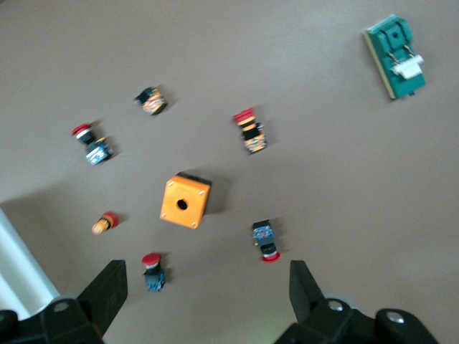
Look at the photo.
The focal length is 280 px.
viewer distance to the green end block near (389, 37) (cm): 40.1
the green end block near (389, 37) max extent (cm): 12.3
